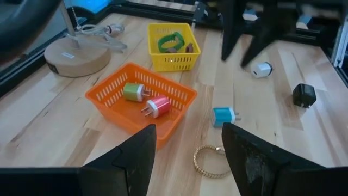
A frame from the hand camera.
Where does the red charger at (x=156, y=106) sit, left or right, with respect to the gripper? Left
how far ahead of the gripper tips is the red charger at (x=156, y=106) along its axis 190 millimetres
